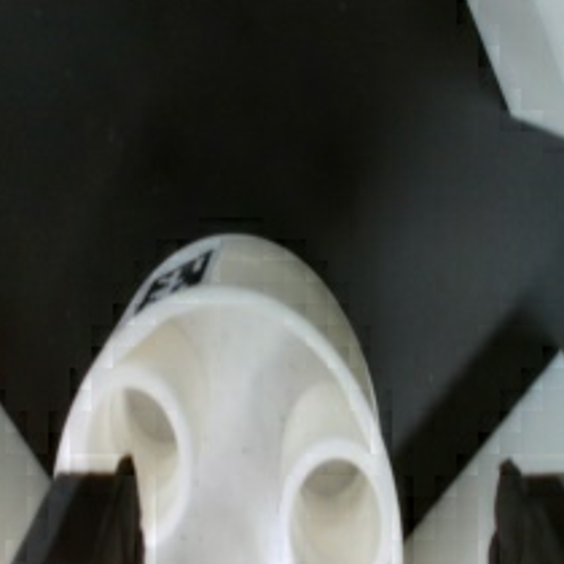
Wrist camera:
Q: Estimate how far pixel <331, 525> lies from pixel <269, 106> in the physical scene. Use mm.
A: approximately 75 mm
Q: What distance separates pixel <269, 106> from the camera, in mm?
A: approximately 130 mm
Q: How far away does pixel <41, 41> sit from the point where this was shot, in mm?
A: approximately 127 mm
Q: If you measured straight from pixel <385, 248> to pixel <433, 366> with a ruler, what would you get, in mm?
A: approximately 30 mm
Q: Can you measure pixel <208, 479> to pixel <41, 41>, in mm?
A: approximately 91 mm
Q: Less than 70 mm between the lens and pixel <433, 366>? Write 1 for yes and 0 for no.
A: 0
Q: Camera distance of pixel <331, 525>, in mm?
A: approximately 130 mm
Q: How far into the scene is pixel <208, 479>, counting from the camera, in mm?
A: approximately 141 mm
